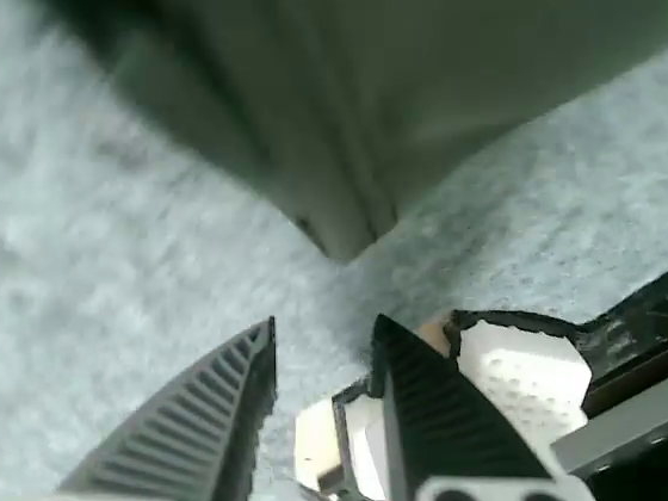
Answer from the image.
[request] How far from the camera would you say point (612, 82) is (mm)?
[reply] around 157mm
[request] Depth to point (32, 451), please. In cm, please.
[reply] around 19.7cm
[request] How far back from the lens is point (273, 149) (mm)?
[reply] around 141mm
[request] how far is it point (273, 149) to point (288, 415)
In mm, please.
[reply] around 113mm
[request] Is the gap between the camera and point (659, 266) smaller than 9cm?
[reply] nope
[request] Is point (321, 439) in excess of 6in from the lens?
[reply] yep
